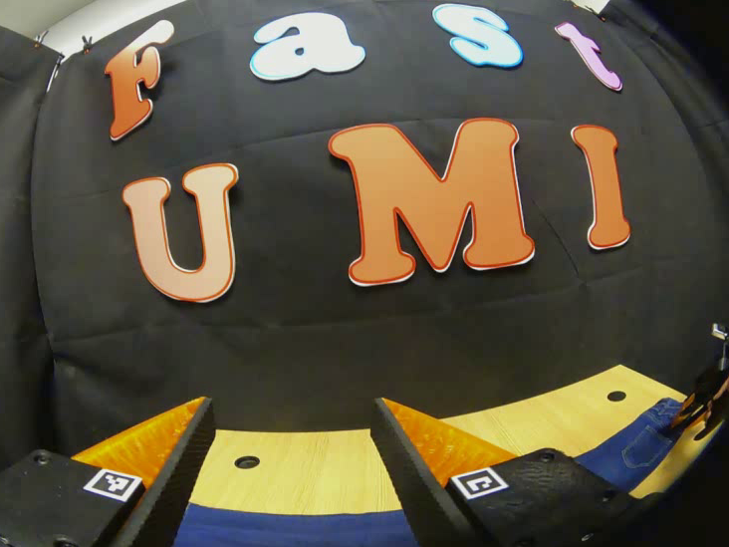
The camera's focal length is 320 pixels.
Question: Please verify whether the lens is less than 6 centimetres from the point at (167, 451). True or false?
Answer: False.

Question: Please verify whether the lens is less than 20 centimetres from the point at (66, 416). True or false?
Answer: False.

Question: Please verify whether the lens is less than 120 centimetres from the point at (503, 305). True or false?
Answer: True.

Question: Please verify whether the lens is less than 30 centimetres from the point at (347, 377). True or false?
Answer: False.

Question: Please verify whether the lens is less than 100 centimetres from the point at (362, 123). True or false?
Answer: True.

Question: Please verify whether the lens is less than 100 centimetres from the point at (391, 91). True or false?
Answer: True.

